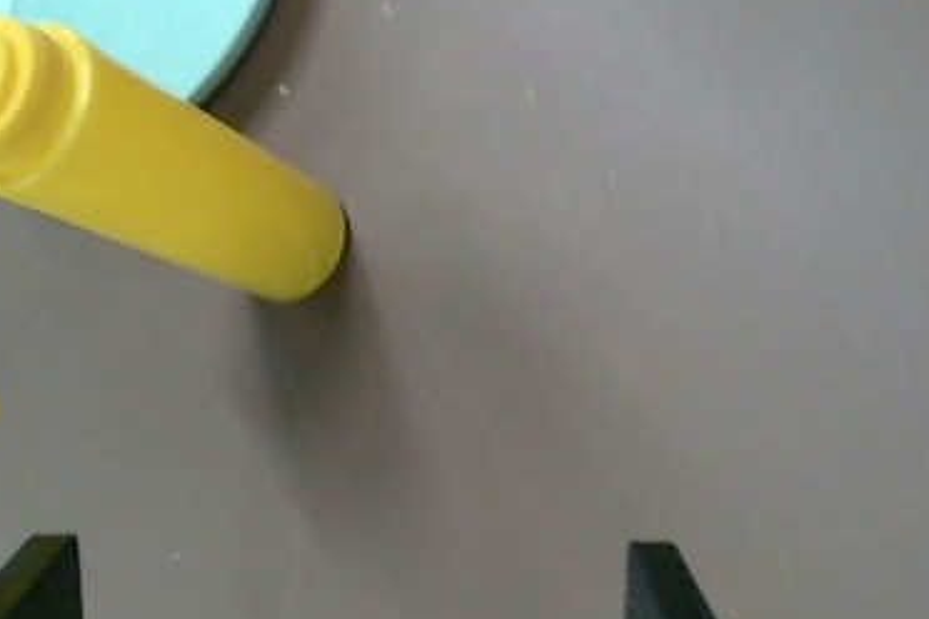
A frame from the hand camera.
[request] If someone slid the yellow squeeze bottle @ [51, 128] farther out on the gripper's same side, would it move right or left as seen by the camera? Answer in JSON.
[reply] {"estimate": "left"}
[request] If the image gets a direction arrow showing which way the yellow squeeze bottle @ [51, 128] must move to reach the gripper, does it point right or left? Answer in JSON.
[reply] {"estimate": "right"}
